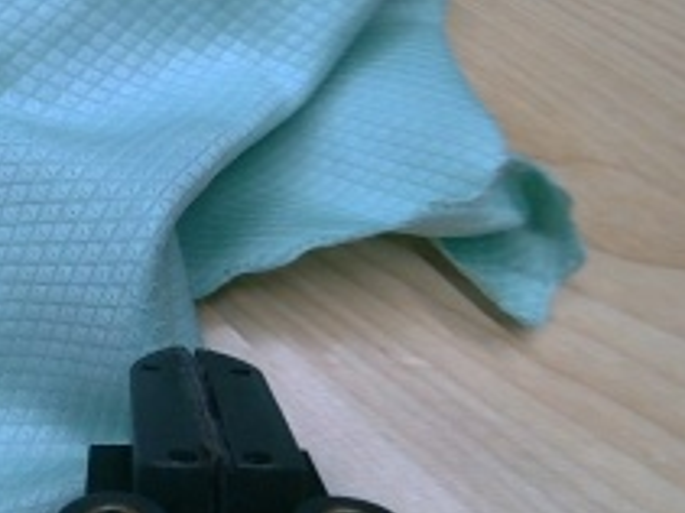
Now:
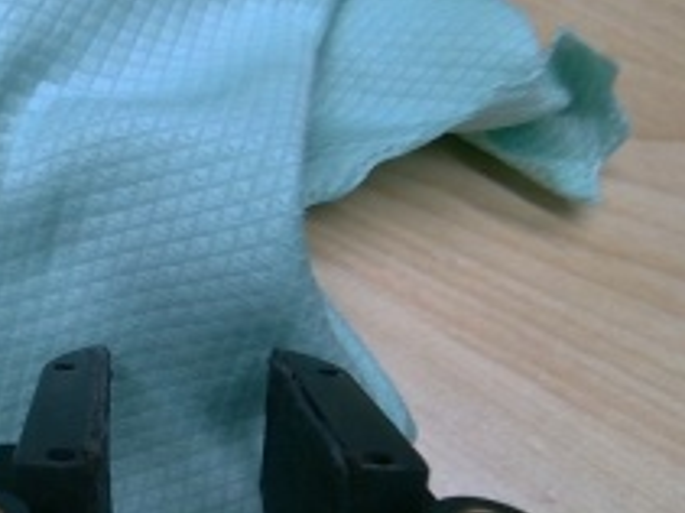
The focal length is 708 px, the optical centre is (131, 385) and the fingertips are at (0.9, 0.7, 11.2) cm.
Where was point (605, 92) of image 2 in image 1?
[564, 218]
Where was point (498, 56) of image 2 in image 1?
[462, 166]
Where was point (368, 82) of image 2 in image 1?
[343, 168]
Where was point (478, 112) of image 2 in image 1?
[415, 220]
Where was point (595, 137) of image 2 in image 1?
[555, 258]
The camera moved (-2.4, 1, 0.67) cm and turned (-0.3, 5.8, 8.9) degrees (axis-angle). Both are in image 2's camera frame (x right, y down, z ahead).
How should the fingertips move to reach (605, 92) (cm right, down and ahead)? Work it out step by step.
Match in image 1: (564, 218)
Lens distortion: small
With the camera's turn undone = (564, 218) rotated by (0.3, -5.8, -8.9) degrees = (443, 166)
Disparity in x = 443 - 605 = -162 px
Pixels from centre = 443 - 131 = 312 px
Depth = (focal length * move right - pixels from centre * move ahead) / disparity = (708 * (-2.4) - 312 * 0.67) / (-162) = (-1699.2 - 209.04) / (-162) = -1908.24 / (-162) = 11.8 cm
Right of the camera = (x - centre x) * depth / focal length = (605 - 131) * 11.8 / 708 = 7.9 cm
Down from the camera = (y - centre y) * depth / focal length = (92 - 385) * 11.8 / 708 = -4.9 cm
Offset = (right, down, depth) - fingertips = (7.9, -4.9, 11.8) - (0.9, 0.7, 11.2) = (7.0, -5.6, 0.6) cm
Between the fingers? no
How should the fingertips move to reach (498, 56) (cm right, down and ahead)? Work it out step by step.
Match in image 1: (462, 166)
Lens distortion: small
With the camera's turn undone = (462, 166) rotated by (0.3, -5.8, -8.9) degrees = (343, 129)
Disparity in x = 343 - 498 = -155 px
Pixels from centre = 343 - 131 = 212 px
Depth = (focal length * move right - pixels from centre * move ahead) / disparity = (708 * (-2.4) - 212 * 0.67) / (-155) = (-1699.2 - 142.04) / (-155) = -1841.24 / (-155) = 11.9 cm
Right of the camera = (x - centre x) * depth / focal length = (498 - 131) * 11.9 / 708 = 6.2 cm
Down from the camera = (y - centre y) * depth / focal length = (56 - 385) * 11.9 / 708 = -5.5 cm
Offset = (right, down, depth) - fingertips = (6.2, -5.5, 11.9) - (0.9, 0.7, 11.2) = (5.3, -6.2, 0.7) cm
Between the fingers? no
